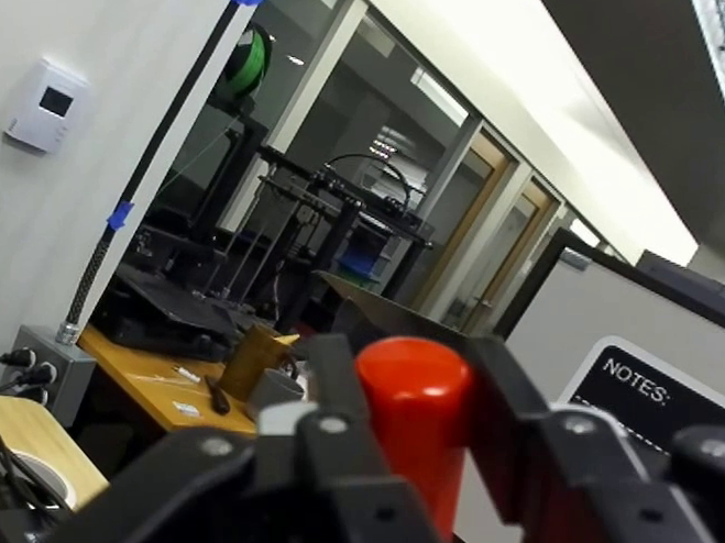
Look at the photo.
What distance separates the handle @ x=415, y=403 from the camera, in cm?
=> Roughly 15.3 cm.
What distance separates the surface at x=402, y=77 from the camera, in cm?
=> Roughly 475.3 cm.
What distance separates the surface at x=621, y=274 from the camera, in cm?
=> Roughly 72.5 cm.
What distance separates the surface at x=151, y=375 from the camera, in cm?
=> Roughly 135.2 cm.
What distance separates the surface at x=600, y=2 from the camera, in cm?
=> Roughly 380.9 cm.
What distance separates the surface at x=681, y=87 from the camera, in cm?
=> Roughly 408.7 cm.
